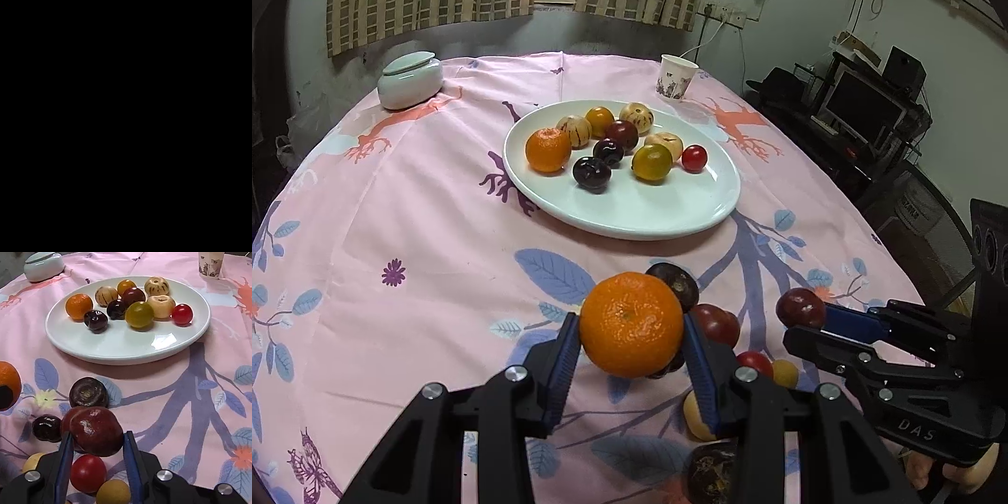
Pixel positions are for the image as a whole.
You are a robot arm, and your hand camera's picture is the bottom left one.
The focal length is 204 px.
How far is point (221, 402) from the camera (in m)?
0.186
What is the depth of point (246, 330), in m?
0.247
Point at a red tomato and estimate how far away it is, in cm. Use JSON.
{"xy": [88, 473], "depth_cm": 14.9}
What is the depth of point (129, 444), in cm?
10.7
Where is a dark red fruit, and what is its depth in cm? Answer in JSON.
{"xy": [96, 432], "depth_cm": 11.1}
